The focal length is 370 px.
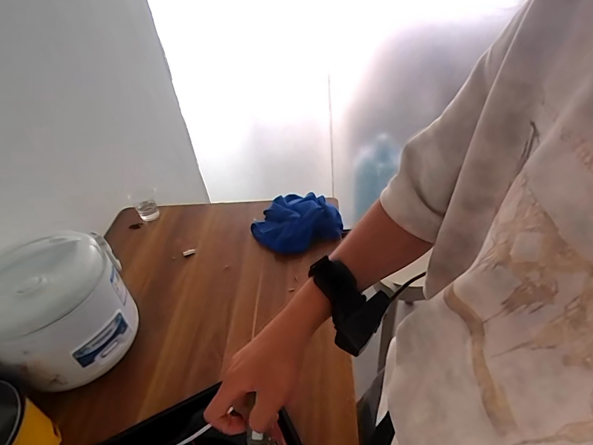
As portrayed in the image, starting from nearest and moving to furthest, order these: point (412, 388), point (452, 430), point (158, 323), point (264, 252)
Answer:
point (452, 430) → point (412, 388) → point (158, 323) → point (264, 252)

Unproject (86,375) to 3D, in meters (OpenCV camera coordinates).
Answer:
(-0.349, 0.254, 0.612)

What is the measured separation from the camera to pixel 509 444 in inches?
8.76

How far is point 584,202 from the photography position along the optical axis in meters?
0.188

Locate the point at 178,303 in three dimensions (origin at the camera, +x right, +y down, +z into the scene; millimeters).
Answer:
(-245, 167, 766)

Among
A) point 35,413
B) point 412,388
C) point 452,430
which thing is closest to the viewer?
point 452,430

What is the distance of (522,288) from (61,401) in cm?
71.1

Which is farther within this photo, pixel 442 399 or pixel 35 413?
pixel 35 413

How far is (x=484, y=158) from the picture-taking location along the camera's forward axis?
0.961ft

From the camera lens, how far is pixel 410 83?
62.42 inches

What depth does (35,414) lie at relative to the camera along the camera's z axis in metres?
0.550

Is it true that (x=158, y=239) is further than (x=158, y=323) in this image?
Yes

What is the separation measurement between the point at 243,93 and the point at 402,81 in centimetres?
70.1

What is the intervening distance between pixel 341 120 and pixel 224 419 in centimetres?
138.8

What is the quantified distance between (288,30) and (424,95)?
829 mm

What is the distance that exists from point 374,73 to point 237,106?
0.552 m

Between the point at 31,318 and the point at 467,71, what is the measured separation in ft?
5.944

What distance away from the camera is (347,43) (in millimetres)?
1213

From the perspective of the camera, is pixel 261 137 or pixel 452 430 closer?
pixel 452 430

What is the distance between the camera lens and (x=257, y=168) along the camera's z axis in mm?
1714

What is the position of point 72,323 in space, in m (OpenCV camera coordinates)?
(-0.340, 0.153, 0.558)

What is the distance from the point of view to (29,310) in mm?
510

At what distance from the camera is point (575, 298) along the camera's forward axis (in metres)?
0.200
